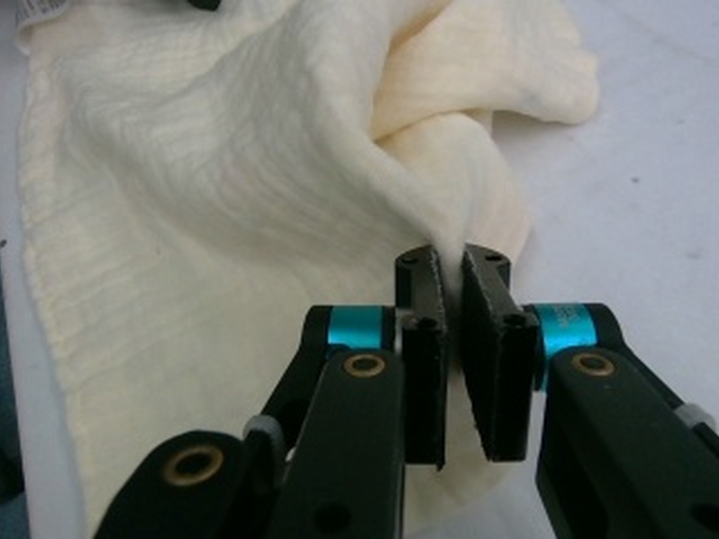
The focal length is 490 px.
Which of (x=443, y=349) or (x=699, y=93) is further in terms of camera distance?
(x=699, y=93)

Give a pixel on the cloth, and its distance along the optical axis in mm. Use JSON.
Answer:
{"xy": [450, 261], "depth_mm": 112}

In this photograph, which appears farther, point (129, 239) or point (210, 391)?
point (129, 239)

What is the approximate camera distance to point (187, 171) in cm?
15.6

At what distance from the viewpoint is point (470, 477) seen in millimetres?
113

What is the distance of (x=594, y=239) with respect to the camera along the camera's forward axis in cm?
14.3

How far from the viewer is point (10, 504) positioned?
247 mm

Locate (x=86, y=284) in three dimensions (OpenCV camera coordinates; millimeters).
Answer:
(-85, 5, 159)

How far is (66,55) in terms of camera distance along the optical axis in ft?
0.750

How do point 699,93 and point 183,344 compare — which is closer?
point 183,344

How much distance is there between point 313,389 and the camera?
76mm

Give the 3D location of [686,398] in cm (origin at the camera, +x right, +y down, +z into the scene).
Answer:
(8.2, 3.2, 11.6)

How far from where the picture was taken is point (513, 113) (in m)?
0.176

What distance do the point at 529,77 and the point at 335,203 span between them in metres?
0.087

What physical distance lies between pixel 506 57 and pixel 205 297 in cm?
12.5

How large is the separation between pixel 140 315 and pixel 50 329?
0.027 m

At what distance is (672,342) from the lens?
123 mm
